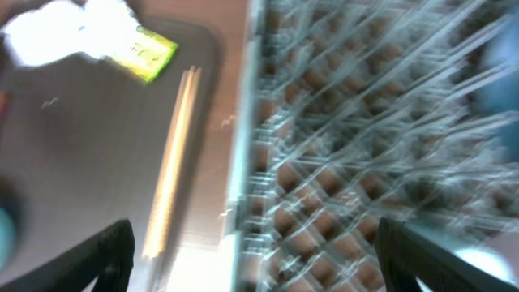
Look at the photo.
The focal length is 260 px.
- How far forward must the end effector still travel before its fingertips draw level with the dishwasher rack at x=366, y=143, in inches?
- That'd be 9.3in.
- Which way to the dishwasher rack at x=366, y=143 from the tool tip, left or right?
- Right, I think.
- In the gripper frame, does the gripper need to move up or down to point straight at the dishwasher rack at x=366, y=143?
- Move down.
